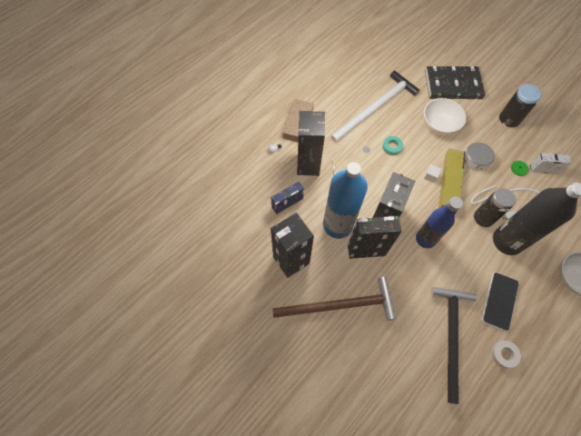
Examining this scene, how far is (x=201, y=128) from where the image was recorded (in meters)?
1.335

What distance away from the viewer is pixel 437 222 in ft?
3.430

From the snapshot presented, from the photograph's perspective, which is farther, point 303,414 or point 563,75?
point 563,75

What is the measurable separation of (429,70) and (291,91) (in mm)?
468

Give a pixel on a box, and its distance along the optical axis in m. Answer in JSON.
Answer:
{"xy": [291, 244], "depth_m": 0.955}

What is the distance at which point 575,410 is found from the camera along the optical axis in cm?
101.1

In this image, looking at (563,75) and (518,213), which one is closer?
(518,213)

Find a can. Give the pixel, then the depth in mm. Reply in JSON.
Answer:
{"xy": [479, 156], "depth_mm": 1259}

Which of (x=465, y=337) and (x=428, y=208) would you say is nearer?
(x=465, y=337)

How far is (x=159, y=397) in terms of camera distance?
3.335 ft

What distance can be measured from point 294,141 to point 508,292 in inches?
29.18

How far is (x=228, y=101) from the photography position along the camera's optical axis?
138.0 cm

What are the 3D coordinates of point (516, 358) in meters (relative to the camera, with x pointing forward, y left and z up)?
(1.041, -0.556, -0.346)

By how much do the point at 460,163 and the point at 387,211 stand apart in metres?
0.330

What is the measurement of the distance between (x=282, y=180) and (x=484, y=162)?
0.600 meters

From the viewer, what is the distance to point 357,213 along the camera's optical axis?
1.055m

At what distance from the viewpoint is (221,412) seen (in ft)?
3.293

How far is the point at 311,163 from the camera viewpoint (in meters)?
1.205

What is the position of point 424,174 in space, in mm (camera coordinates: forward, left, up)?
(1272, -404, 130)
